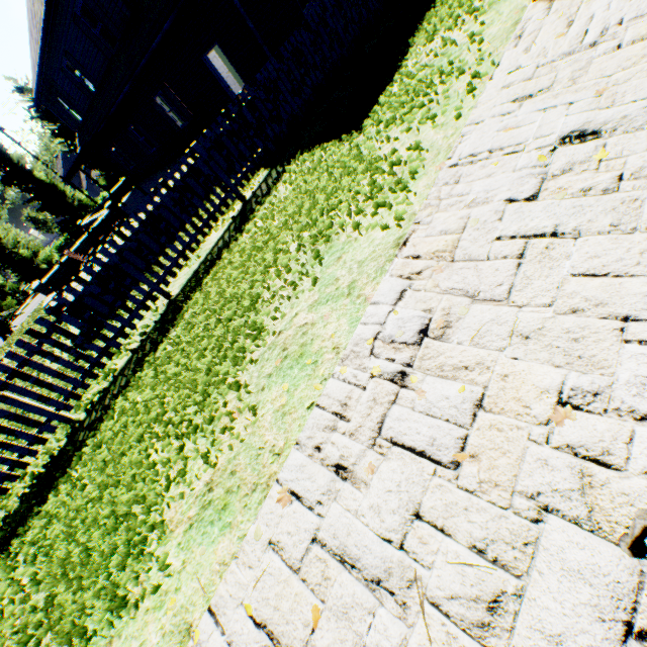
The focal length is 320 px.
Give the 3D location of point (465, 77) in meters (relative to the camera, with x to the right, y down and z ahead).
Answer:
(1.96, -3.39, 4.46)

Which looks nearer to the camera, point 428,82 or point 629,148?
point 629,148

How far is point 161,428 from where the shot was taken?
12.7ft

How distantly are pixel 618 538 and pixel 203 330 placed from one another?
454 centimetres

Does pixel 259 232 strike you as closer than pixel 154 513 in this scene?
No

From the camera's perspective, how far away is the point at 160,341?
5316 millimetres

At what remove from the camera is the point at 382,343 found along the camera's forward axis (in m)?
2.63

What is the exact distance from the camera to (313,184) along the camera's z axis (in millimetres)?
5293

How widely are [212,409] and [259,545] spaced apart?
1.59 metres

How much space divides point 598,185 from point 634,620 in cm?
249

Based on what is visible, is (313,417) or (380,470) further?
(313,417)

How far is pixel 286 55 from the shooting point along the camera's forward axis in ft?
24.0

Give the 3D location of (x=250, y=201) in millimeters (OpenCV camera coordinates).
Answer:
(-1554, -2583, 6859)

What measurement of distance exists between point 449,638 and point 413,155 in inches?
176

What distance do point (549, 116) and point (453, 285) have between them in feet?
6.49

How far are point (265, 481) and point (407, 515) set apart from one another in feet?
4.06

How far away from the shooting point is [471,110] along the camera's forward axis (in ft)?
12.8

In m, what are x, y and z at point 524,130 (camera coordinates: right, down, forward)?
(1.91, -1.83, 3.08)

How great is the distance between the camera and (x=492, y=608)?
4.74 ft

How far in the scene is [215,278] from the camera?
5.42m

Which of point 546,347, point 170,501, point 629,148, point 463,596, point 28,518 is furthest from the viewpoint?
point 28,518

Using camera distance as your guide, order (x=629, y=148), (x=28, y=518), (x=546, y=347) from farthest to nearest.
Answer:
(x=28, y=518) → (x=629, y=148) → (x=546, y=347)

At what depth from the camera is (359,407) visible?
2420mm
